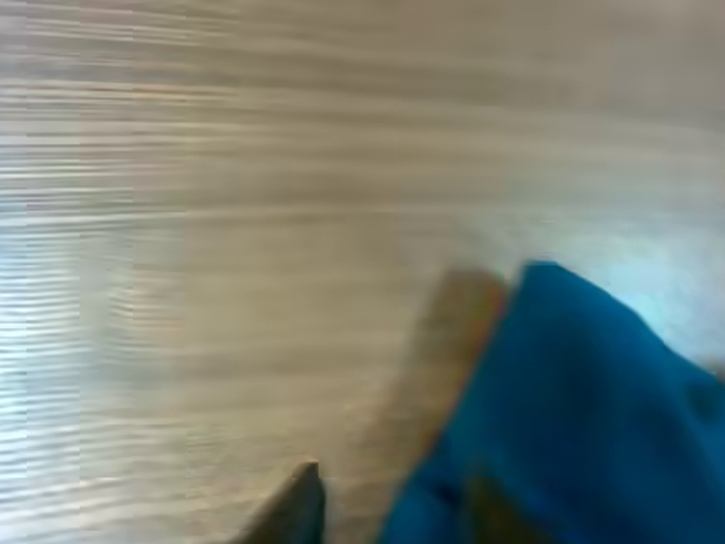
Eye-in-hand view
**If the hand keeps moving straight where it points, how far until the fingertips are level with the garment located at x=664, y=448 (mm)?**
I'd say 89 millimetres.

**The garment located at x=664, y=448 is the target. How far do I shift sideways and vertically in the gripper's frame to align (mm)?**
You'd move 102 millimetres to the right and 69 millimetres down.

